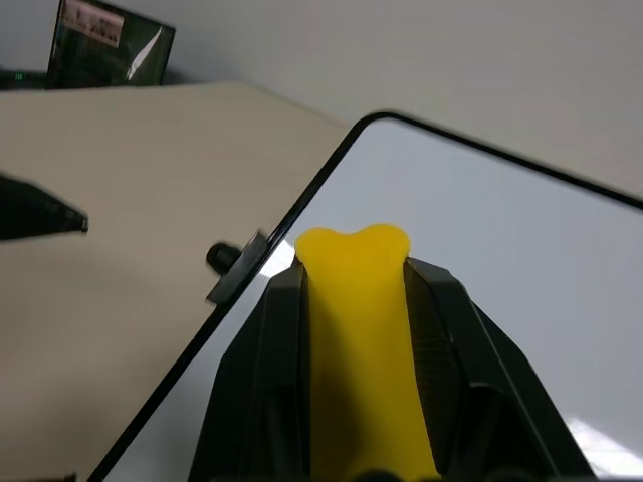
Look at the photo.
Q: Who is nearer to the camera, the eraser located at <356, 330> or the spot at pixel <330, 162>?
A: The eraser located at <356, 330>
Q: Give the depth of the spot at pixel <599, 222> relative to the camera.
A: 12.9 centimetres
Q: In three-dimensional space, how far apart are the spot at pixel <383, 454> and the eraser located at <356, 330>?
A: 2.7 centimetres
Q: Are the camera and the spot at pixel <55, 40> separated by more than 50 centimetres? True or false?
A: True
